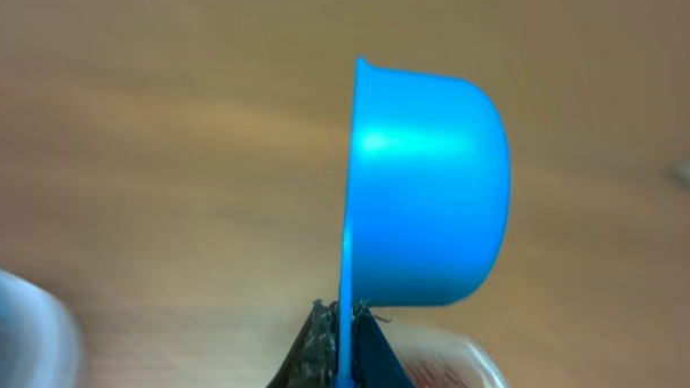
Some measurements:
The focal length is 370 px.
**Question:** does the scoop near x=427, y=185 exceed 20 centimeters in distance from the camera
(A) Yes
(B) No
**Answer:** (B) No

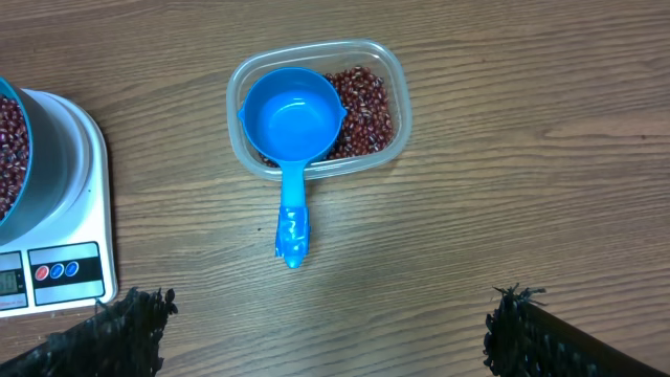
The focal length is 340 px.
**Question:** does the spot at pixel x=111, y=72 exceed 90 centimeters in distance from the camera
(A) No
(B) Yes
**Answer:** (A) No

